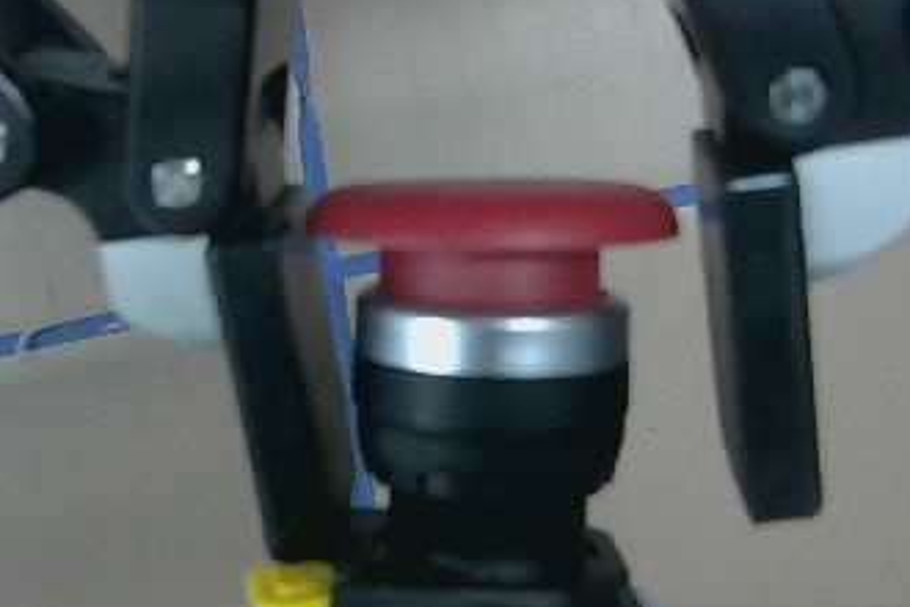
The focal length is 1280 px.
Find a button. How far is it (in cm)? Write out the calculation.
Position in the image: (489, 219)
Edges: (493, 180), (493, 313)
Span in the image = 313 − 180 = 133 px
True span ≈ 1.3 cm
Distance from the camera = focal length × true span / span in the image = 1280 × 1.3 / 133 = 12.5 cm
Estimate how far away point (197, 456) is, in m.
0.495
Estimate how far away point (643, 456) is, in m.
0.461
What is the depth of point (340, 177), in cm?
54.4
